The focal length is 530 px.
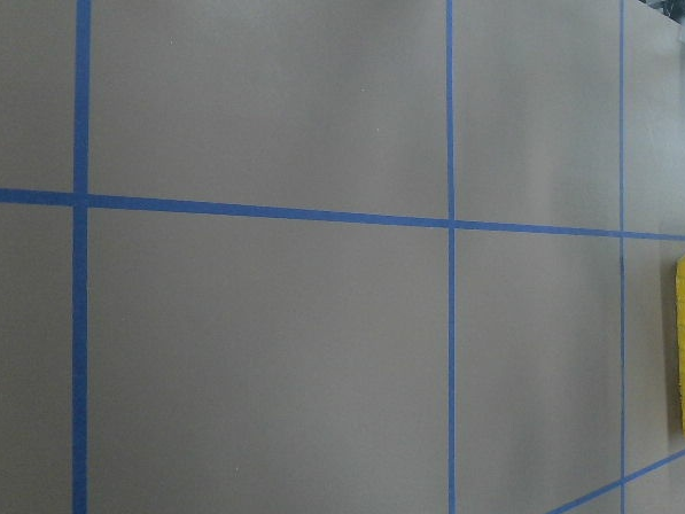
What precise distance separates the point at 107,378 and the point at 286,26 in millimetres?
348

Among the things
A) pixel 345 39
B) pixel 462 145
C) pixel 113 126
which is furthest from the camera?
pixel 462 145

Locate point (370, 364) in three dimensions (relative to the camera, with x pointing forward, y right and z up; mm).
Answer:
(553, 29, -111)

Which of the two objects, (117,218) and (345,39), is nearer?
(117,218)

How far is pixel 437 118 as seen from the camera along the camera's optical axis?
615mm

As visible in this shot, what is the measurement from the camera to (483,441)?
0.650 metres

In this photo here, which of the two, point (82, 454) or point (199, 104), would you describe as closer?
point (82, 454)

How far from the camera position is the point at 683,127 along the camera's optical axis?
0.982 m

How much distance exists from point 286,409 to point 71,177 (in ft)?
0.883

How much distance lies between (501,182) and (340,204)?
0.836 feet

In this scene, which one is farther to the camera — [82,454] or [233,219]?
[233,219]

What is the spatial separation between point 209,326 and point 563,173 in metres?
0.555

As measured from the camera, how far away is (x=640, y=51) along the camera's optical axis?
0.894 m

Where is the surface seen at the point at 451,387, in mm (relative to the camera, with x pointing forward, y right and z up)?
(621, 127, -152)

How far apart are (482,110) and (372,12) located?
0.618 ft

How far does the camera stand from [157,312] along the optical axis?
1.410 ft

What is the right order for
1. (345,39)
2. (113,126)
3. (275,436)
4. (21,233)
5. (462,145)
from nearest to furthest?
(21,233) → (113,126) → (275,436) → (345,39) → (462,145)

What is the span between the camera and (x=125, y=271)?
1.367 ft

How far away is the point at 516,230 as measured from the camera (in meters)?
0.696

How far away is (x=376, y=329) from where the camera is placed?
1.833ft

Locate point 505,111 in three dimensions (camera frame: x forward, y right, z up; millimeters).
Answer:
(686, 210, 187)

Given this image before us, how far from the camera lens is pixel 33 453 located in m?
0.377

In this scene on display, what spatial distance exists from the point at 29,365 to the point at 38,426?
0.044 metres
